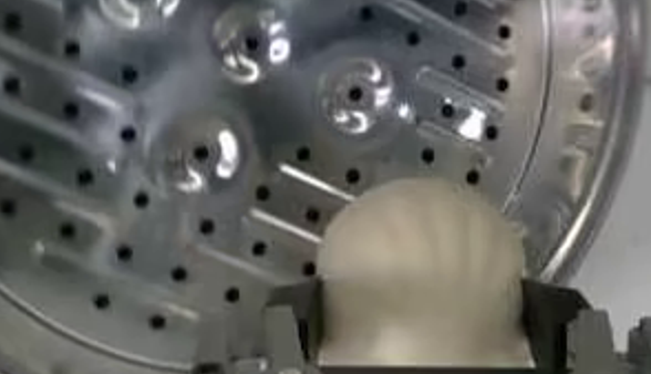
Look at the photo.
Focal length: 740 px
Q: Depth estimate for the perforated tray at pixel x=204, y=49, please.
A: Maybe 31.3 cm.
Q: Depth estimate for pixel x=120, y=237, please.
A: Maybe 31.8 cm.
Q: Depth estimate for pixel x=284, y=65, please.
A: Maybe 32.0 cm.
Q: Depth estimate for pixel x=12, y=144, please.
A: Maybe 30.5 cm.
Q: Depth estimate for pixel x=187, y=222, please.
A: Maybe 32.2 cm.
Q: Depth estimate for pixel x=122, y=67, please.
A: Maybe 30.9 cm.
